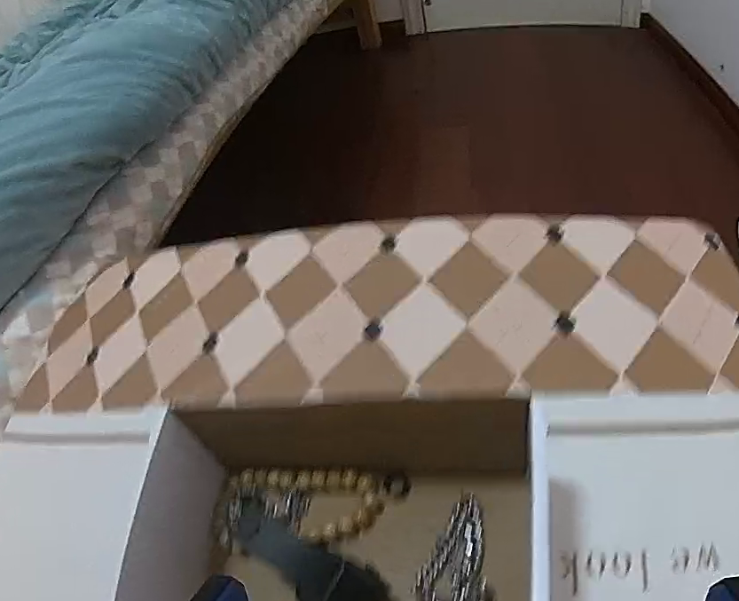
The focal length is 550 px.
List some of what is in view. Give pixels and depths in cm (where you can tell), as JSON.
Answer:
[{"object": "open cardboard box", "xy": [356, 433], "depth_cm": 25.1}, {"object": "checkered table", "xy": [444, 300], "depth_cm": 35.6}, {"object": "beaded strand", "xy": [338, 482]}, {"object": "silver chain", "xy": [458, 563]}]

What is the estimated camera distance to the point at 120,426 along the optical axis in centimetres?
35.2

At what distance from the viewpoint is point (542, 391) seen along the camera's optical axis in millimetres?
291

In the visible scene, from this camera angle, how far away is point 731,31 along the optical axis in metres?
1.141

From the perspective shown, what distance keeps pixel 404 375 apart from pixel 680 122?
1.413 metres

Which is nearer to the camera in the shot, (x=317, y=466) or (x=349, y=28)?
(x=317, y=466)

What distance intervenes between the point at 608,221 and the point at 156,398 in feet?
1.143

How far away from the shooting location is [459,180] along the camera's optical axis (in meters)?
1.254

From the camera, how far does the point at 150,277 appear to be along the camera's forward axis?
0.462 meters

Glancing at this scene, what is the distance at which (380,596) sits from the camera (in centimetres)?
21.3

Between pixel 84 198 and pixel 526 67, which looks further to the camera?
pixel 526 67

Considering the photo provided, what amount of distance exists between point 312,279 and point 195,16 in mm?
574

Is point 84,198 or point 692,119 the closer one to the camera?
point 84,198

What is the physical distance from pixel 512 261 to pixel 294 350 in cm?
15.8

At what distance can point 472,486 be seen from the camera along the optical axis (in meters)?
0.260

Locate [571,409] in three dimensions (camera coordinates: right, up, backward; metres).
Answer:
(0.110, -0.058, -0.279)

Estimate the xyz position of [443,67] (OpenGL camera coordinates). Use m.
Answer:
(0.216, 0.823, -1.778)

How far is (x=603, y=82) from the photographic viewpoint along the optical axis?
60.23 inches
